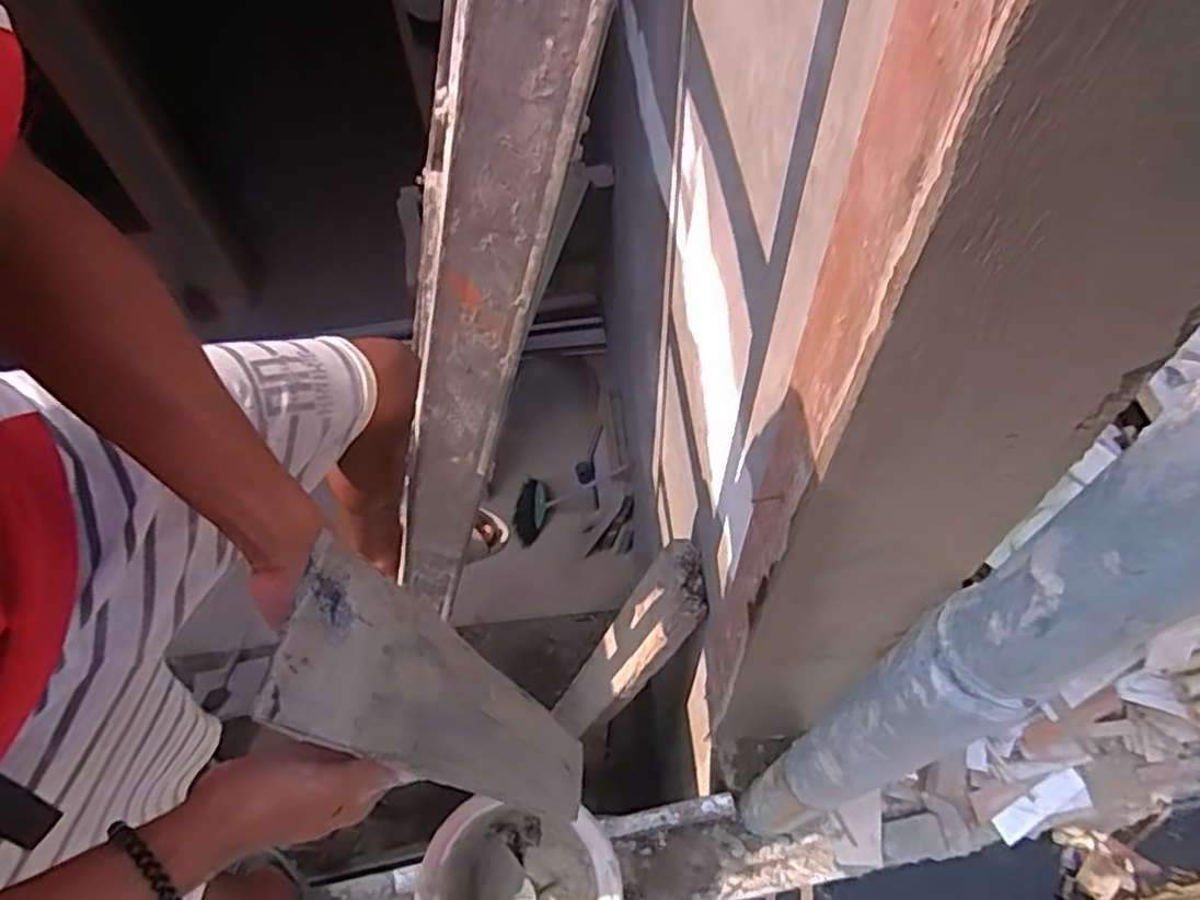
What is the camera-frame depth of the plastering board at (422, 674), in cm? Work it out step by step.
Edges: (273, 653), (583, 769)
True span across the line of sight ~ 21.0 cm
Apparent span = sqrt((583 - 273)**2 + (769 - 653)**2) = 331 px
Focal length ~ 730 px
Distance from the camera = focal length * true span / apparent span = 730 * 21.0 / 331 = 46.3 cm
